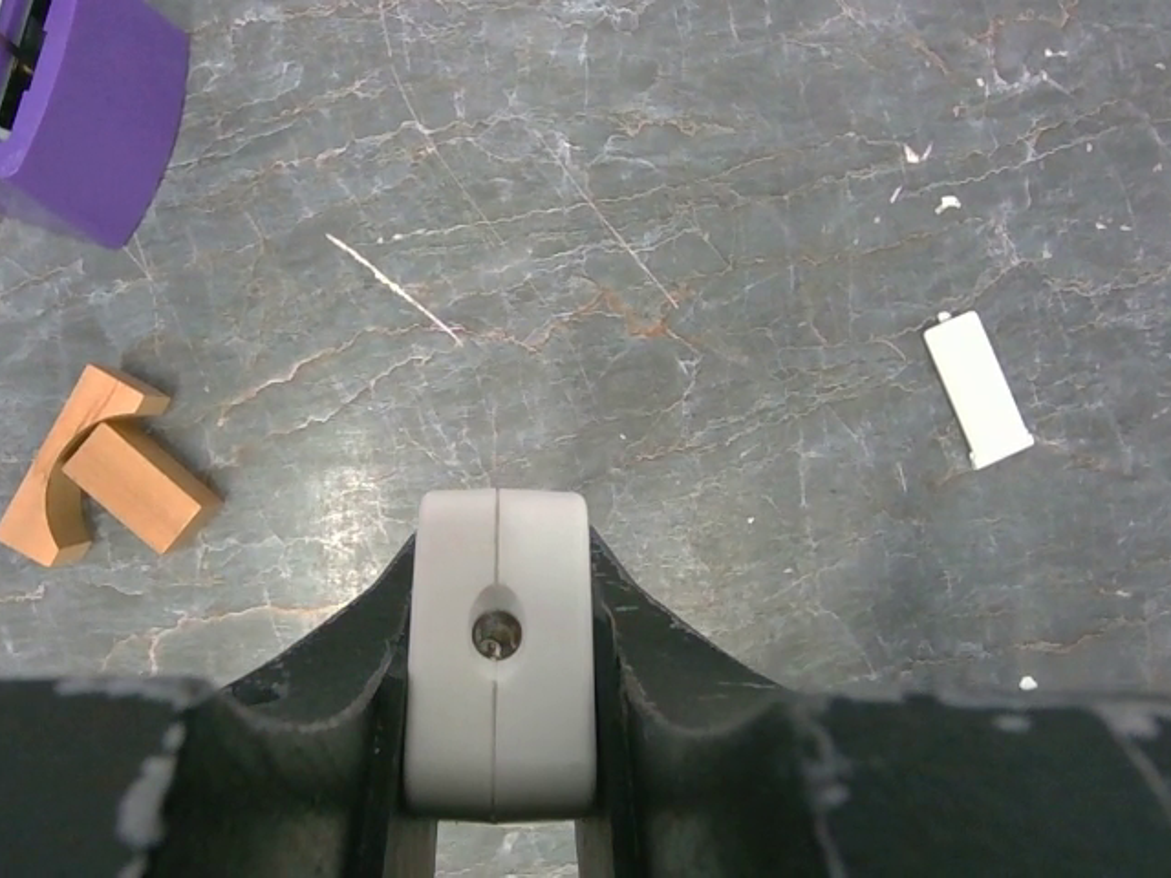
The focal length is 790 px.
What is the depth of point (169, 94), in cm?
30.8
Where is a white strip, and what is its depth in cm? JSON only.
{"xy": [966, 364], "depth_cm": 32.1}
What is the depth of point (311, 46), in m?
0.319
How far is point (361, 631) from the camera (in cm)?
9.3
